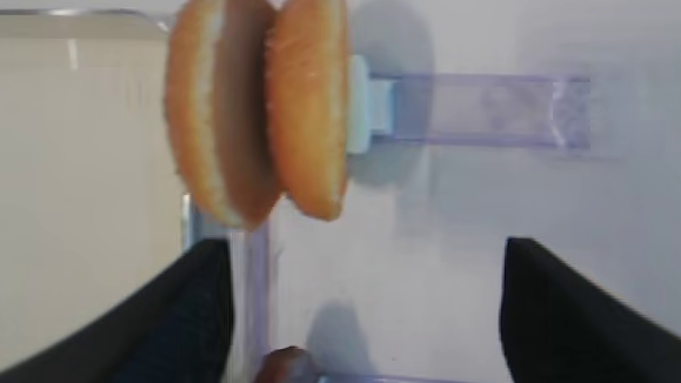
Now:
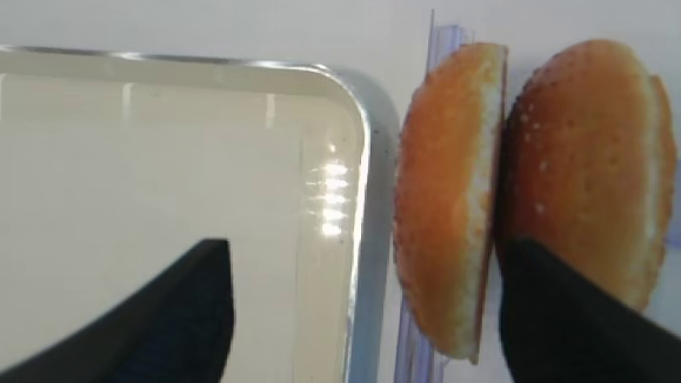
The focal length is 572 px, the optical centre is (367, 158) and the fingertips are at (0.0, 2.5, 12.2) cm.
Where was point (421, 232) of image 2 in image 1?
[175, 127]
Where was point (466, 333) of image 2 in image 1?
[222, 200]
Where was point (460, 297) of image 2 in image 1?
[206, 172]
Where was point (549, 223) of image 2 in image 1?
[274, 115]
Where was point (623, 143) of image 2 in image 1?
[311, 49]
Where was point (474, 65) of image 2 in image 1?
out of view
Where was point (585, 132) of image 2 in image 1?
[291, 42]
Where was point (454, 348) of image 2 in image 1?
[222, 216]
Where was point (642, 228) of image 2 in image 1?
[328, 111]
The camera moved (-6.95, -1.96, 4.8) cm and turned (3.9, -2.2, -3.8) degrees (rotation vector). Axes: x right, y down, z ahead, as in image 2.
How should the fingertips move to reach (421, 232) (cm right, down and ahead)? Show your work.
Match in image 1: (175, 127)
Lens distortion: small
With the camera's turn undone = (175, 127) rotated by (-3.9, 2.2, 3.8) degrees = (201, 154)
Shift in x = 201 - 421 = -220 px
Pixels from centre = 201 - 367 = -166 px
Depth = (focal length * move right - pixels from centre * move ahead) / shift = (572 * (-6.95) - (-166) * 4.8) / (-220) = (-3975.4 - (-796.8)) / (-220) = -3178.6 / (-220) = 14.4 cm
Right of the camera = (x - centre x) * depth / focal length = (421 - 367) * 14.4 / 572 = 1.4 cm
Down from the camera = (y - centre y) * depth / focal length = (232 - 158) * 14.4 / 572 = 1.9 cm
From the fingertips = (right, down, depth) - fingertips = (1.4, 1.9, 14.4) - (0.0, 2.5, 12.2) = (1.4, -0.6, 2.2) cm
Would the fingertips close on that exact spot? no
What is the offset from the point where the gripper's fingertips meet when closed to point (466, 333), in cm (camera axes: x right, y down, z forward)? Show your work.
Match in image 1: (222, 200)
Lens distortion: small
With the camera's turn undone = (222, 200) rotated by (-3.9, 2.2, 3.8) degrees = (241, 230)
Shift in x = 241 - 466 = -225 px
Pixels from centre = 241 - 367 = -126 px
Depth = (focal length * move right - pixels from centre * move ahead) / shift = (572 * (-6.95) - (-126) * 4.8) / (-225) = (-3975.4 - (-604.8)) / (-225) = -3370.6 / (-225) = 15.0 cm
Right of the camera = (x - centre x) * depth / focal length = (466 - 367) * 15.0 / 572 = 2.6 cm
Down from the camera = (y - centre y) * depth / focal length = (333 - 158) * 15.0 / 572 = 4.6 cm
From the fingertips = (right, down, depth) - fingertips = (2.6, 4.6, 15.0) - (0.0, 2.5, 12.2) = (2.6, 2.1, 2.8) cm
Would the fingertips close on that exact spot? no
